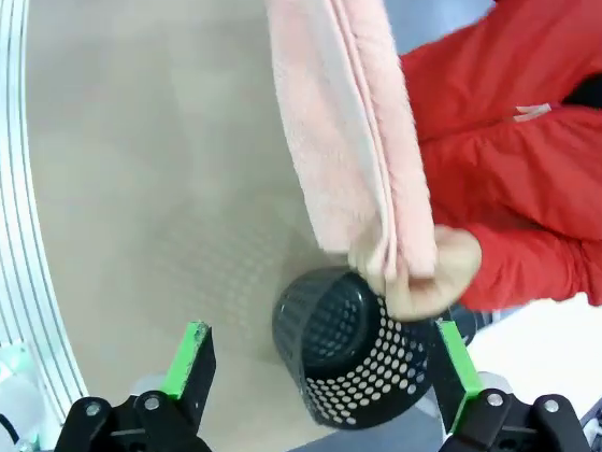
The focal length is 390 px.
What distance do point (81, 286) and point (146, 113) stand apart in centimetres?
30.1

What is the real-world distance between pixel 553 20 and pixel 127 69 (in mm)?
639

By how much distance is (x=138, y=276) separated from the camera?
58.4 cm

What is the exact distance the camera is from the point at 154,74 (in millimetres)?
590

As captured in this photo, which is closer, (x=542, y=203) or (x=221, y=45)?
(x=542, y=203)

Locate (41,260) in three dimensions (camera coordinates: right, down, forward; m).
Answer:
(-0.511, 0.067, 0.645)

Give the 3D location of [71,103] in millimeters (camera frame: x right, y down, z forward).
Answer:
(-379, -202, 542)

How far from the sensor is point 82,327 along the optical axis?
0.548 metres

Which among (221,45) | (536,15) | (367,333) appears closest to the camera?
(536,15)

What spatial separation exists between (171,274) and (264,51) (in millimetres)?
423

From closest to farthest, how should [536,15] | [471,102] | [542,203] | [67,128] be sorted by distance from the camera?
[536,15], [542,203], [471,102], [67,128]

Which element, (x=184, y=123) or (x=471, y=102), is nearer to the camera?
(x=471, y=102)

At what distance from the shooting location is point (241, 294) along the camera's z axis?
2.108 ft

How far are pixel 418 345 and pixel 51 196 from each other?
64.4 cm

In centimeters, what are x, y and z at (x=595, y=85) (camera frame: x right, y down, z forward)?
(34.9, -16.8, 34.6)

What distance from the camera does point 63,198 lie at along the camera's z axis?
21.32 inches

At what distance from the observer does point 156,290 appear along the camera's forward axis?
59.4 centimetres

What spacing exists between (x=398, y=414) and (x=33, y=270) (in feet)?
2.331

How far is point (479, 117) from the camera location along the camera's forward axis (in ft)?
1.621

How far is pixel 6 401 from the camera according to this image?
1.662 feet

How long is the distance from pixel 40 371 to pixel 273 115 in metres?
0.690

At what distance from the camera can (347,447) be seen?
1741 mm

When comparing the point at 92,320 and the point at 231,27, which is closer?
the point at 92,320
